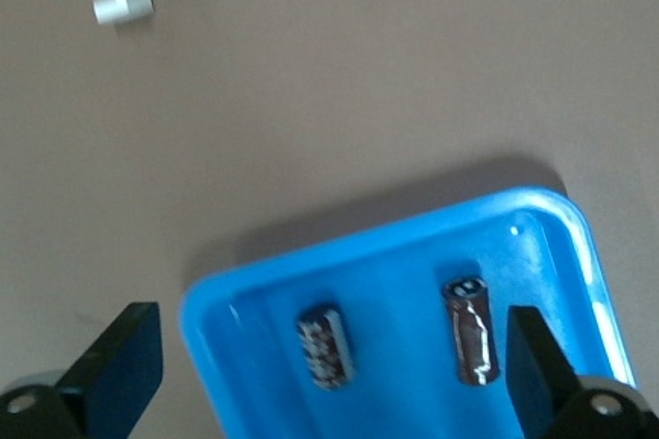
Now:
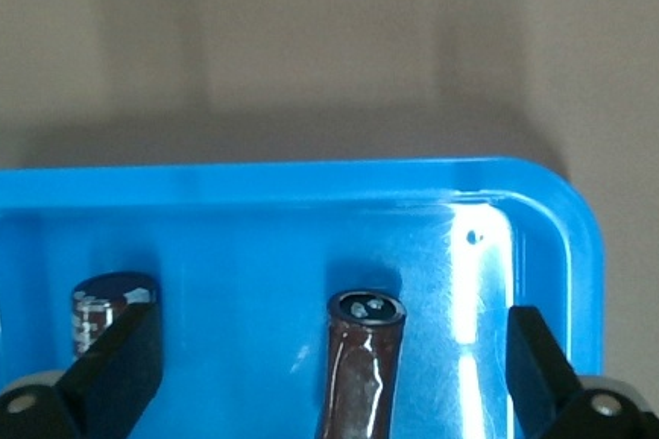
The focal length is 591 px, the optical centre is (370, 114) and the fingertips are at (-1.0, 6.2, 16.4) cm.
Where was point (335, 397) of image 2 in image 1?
[460, 343]
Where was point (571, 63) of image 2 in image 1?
[545, 116]
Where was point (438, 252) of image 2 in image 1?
[496, 245]
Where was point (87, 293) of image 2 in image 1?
[303, 321]
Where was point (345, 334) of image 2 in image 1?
[455, 307]
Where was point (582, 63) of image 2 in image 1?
[551, 114]
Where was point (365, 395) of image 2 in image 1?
[477, 337]
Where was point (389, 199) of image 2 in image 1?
[461, 226]
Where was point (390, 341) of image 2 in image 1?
[482, 303]
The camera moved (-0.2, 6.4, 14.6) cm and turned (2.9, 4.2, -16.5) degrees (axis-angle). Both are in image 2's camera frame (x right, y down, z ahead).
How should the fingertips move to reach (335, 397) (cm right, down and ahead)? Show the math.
In image 1: (460, 343)
Lens distortion: small, but the parallax is too slight for a reliable depth
Depth by eye ≈ 20.9 cm
Right of the camera = (x - centre x) × depth / focal length = (335 - 370) × 20.9 / 591 = -1.2 cm
Down from the camera = (y - centre y) × depth / focal length = (397 - 114) × 20.9 / 591 = 10.0 cm
Offset = (right, down, depth) - fingertips = (-1.2, 10.0, 20.9) - (-1.0, 6.2, 16.4) = (-0.2, 3.8, 4.5) cm
Between the fingers? no
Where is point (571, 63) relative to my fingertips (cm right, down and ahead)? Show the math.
In image 1: (545, 116)
Lens distortion: small
Without the rotation = (545, 116) rotated by (-2.9, -4.2, 16.5) degrees = (488, 188)
Parallax in y = 188 - 63 = 125 px
Pixels from centre = 188 - 114 = 74 px
Depth = (focal length × move down - pixels from centre × move ahead) / parallax = (591 × 6.4 - 74 × 14.6) / 125 = (3782.4 - 1080.4) / 125 = 2702 / 125 = 21.6 cm
Right of the camera = (x - centre x) × depth / focal length = (571 - 370) × 21.6 / 591 = 7.3 cm
Down from the camera = (y - centre y) × depth / focal length = (63 - 114) × 21.6 / 591 = -1.9 cm
Offset = (right, down, depth) - fingertips = (7.3, -1.9, 21.6) - (-1.0, 6.2, 16.4) = (8.3, -8.1, 5.2) cm
Between the fingers? no
